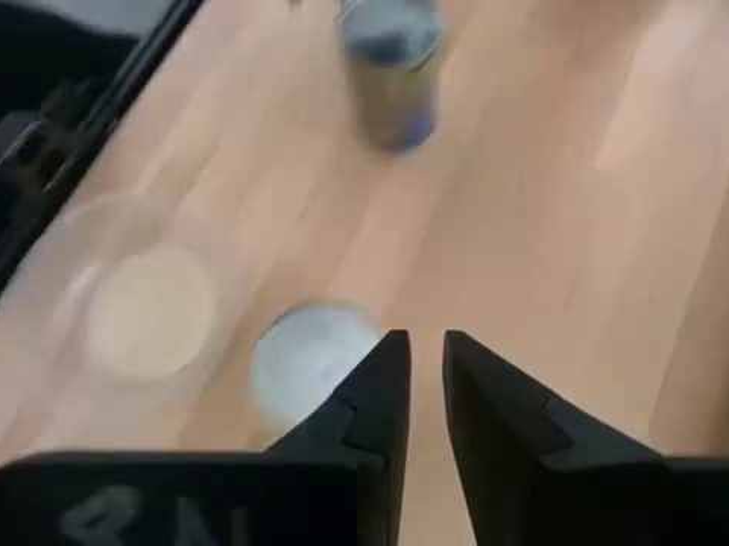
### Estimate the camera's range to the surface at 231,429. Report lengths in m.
0.34

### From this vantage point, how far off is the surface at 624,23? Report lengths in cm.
39

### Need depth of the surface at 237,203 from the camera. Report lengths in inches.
15

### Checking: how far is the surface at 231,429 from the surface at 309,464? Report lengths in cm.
34

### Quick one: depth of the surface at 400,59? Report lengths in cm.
30

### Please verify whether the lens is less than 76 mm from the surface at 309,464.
Yep.

